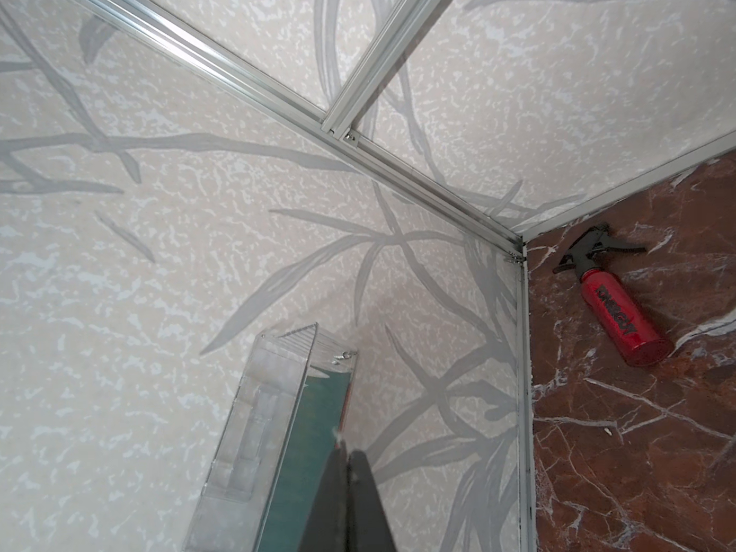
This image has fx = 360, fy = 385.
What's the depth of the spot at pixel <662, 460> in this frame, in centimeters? Around 39.1 cm.
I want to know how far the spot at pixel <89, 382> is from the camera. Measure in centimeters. Around 32.0 cm.
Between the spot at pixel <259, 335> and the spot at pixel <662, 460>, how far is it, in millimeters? Around 446 mm.
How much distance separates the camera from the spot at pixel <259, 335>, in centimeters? Around 41.1 cm.
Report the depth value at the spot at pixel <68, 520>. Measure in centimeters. Around 28.9 cm.
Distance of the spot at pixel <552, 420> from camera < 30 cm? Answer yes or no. No.
